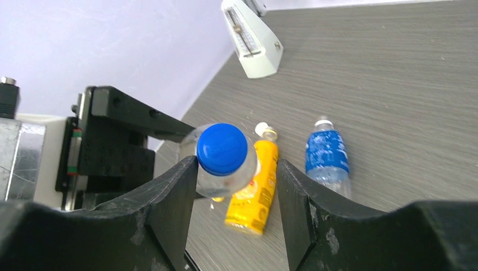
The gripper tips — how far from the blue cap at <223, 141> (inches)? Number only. 0.7
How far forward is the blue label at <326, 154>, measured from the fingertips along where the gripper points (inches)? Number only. 5.4
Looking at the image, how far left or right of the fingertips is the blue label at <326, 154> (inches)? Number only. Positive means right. +5.4
